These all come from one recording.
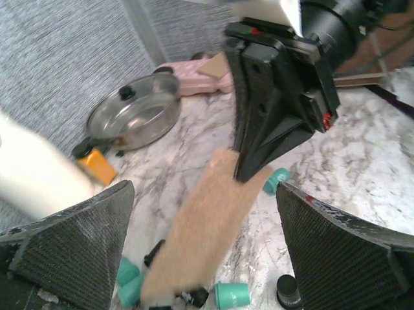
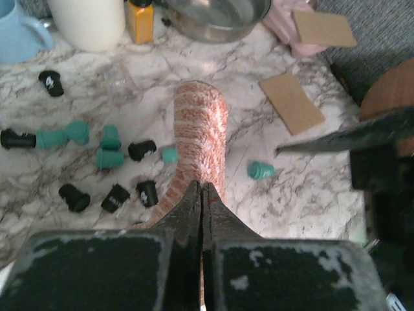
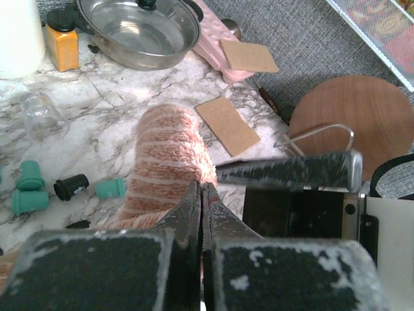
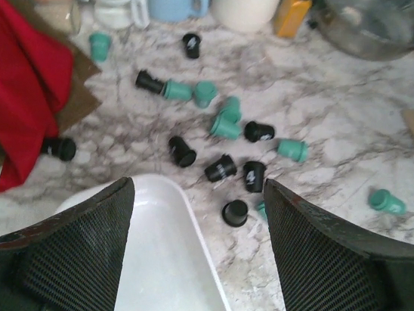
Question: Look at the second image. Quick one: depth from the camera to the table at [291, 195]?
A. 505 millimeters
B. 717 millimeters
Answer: A

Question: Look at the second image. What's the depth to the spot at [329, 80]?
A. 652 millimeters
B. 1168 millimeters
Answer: A

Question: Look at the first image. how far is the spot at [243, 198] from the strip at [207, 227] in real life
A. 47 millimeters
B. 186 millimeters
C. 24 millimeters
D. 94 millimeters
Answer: A

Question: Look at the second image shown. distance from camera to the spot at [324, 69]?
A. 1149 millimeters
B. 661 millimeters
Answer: B

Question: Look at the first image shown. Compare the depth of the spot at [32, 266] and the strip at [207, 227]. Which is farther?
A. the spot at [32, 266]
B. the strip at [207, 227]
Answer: B

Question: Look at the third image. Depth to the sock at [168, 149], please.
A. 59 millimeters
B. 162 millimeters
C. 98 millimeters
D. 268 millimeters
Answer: B

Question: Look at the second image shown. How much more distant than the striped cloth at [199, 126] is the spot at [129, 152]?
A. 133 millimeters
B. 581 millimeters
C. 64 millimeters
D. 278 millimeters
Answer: D

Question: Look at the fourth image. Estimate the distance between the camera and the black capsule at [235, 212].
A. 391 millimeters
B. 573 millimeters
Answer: A

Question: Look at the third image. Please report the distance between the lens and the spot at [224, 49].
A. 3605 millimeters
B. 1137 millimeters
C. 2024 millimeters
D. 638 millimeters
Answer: D

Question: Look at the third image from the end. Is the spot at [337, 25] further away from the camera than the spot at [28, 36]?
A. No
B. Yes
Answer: B

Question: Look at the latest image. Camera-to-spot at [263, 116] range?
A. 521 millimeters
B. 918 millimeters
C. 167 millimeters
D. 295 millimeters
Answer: A

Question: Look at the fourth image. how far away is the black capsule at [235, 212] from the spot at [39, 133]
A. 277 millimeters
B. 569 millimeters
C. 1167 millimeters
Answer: A

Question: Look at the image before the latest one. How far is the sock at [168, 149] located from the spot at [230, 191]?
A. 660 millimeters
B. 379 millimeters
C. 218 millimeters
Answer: B

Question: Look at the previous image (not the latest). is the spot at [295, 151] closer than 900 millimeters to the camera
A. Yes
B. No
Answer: A

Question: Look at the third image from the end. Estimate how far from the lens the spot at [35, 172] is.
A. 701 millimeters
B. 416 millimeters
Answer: B

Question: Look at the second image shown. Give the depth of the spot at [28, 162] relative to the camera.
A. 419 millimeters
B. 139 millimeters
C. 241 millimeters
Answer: A

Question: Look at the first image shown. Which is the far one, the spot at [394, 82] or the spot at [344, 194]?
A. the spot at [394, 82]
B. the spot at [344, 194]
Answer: A

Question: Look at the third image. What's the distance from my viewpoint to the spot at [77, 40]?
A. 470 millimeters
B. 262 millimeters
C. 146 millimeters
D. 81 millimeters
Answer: A

